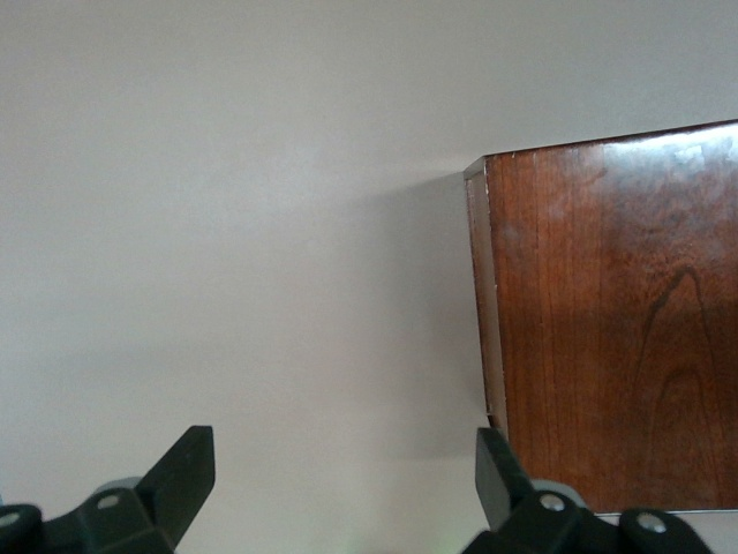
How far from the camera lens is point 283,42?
579 millimetres

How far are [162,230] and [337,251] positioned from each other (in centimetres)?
25.9

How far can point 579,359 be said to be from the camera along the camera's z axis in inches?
15.59

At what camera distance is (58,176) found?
648 mm

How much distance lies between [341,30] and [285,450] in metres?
0.599

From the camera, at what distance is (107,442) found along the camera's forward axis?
0.720m

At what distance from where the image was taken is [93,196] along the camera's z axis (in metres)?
0.647

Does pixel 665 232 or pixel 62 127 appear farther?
pixel 62 127

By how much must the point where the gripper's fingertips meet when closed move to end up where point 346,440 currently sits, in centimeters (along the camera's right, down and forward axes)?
(-2.9, 17.5, 50.4)

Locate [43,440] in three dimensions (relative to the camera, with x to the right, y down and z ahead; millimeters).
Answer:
(-546, 262, 735)

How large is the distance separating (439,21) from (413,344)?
0.420m

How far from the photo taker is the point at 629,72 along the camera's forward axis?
53.7 cm

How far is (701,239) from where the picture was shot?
0.368 m

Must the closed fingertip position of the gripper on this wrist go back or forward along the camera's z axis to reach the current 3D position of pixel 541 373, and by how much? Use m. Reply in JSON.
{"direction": "forward", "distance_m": 0.237}

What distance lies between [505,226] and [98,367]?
65.5 centimetres

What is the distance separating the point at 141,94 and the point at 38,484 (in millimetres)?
664

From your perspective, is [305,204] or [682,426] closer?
[682,426]

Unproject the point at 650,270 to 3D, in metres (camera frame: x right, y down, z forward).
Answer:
(0.236, -0.010, 0.376)

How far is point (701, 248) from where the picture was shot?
369mm

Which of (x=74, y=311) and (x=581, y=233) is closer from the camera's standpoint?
(x=581, y=233)

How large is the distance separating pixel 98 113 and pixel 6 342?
1.307 ft

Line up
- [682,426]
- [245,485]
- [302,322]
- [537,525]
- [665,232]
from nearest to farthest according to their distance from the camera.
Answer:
[537,525], [665,232], [682,426], [302,322], [245,485]

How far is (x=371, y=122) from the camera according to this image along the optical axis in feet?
1.915

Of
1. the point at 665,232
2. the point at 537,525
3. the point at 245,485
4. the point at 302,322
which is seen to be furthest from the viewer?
the point at 245,485

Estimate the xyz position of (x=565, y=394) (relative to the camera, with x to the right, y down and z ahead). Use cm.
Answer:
(17.5, 10.1, 40.2)

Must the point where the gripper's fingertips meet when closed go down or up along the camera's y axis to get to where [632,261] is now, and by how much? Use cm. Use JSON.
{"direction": "up", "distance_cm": 8.0}

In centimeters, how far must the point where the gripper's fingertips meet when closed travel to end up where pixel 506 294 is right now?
26.7
